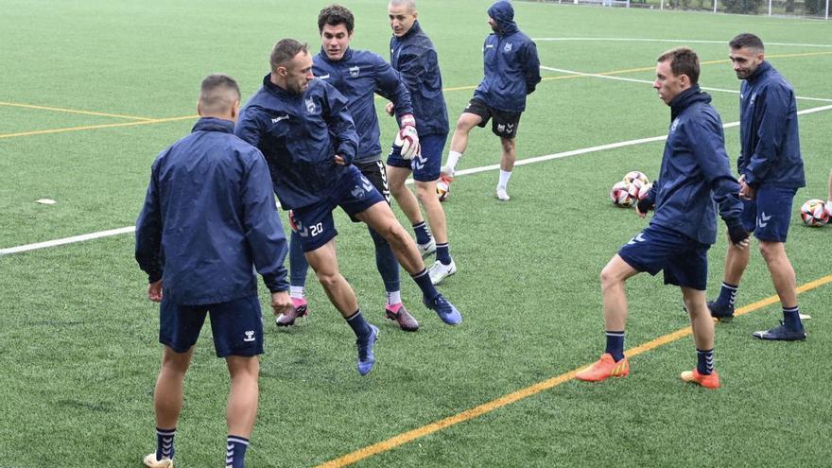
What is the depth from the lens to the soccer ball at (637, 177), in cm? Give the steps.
Opposite edges: (622, 179), (649, 181)
True size parallel to the image plane ≈ 30.7 cm
Apparent size = √((649 - 622)² + (181 - 179)²) = 27 px
Focal length ≈ 1180 px
Depth = focal length · true size / apparent size = 1180 · 30.7 / 27 = 1341.7 cm
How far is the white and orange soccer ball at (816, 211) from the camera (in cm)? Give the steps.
Opposite edges: (800, 213), (831, 213)
True size parallel to the image plane ≈ 33.4 cm
Apparent size = 831 - 800 = 31 px
Depth = focal length · true size / apparent size = 1180 · 33.4 / 31 = 1271.4 cm
